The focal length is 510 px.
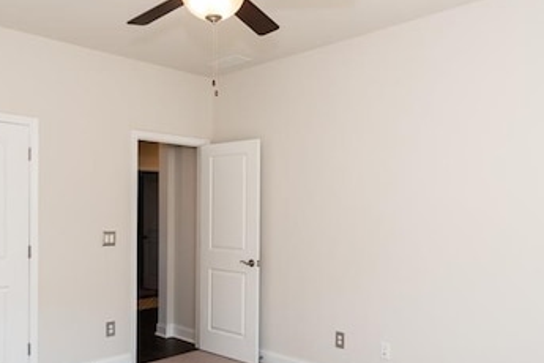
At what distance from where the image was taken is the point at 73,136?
4.08 meters

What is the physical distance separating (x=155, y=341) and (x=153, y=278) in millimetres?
3165

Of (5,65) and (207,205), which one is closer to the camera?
(5,65)

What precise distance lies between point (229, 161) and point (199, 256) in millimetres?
1016

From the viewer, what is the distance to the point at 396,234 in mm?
3700

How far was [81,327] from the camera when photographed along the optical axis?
4.04 metres

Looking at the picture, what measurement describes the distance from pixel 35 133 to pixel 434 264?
10.2 feet

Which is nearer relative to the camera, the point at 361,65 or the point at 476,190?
the point at 476,190

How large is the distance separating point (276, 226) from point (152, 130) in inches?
56.6

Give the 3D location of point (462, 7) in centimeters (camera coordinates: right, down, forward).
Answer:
(124, -113, 344)

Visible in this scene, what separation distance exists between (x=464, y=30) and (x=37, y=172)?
10.6 feet

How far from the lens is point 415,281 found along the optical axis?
3.58 m

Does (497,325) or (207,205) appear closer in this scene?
(497,325)

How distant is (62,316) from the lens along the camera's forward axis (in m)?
3.93

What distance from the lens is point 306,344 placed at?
4.21m

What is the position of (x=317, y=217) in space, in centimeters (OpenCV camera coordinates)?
(38, 30, 421)

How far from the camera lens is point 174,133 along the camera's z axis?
15.8 ft

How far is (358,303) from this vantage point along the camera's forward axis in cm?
389

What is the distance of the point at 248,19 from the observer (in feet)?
8.38

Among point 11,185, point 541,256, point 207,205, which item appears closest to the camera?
point 541,256

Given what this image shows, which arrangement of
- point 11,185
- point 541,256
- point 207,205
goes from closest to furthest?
1. point 541,256
2. point 11,185
3. point 207,205

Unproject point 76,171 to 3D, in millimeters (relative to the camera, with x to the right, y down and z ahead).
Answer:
(-1598, -78, 4086)

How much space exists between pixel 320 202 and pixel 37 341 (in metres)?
2.49
